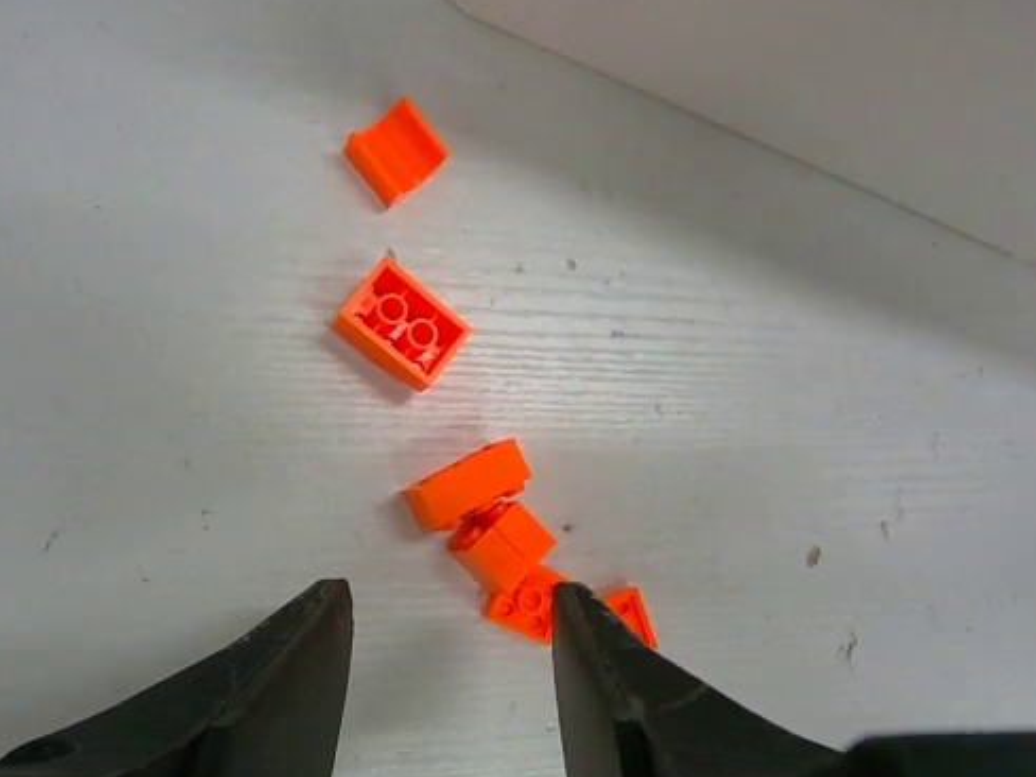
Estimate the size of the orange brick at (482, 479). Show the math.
True size ~ 2.6 cm
Opposite edges: (414, 516), (522, 458)
Size in pixels = sqrt((522 - 414)**2 + (516 - 458)**2) = 123 px
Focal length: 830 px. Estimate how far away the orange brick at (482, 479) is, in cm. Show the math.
Distance from the camera = focal length * true size / size in pixels = 830 * 2.6 / 123 = 17.5 cm
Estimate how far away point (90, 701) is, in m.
0.16
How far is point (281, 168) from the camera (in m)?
0.18
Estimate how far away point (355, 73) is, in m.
0.18
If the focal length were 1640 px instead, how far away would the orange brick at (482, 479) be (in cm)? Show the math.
Distance from the camera = focal length * true size / size in pixels = 1640 * 2.6 / 123 = 34.7 cm
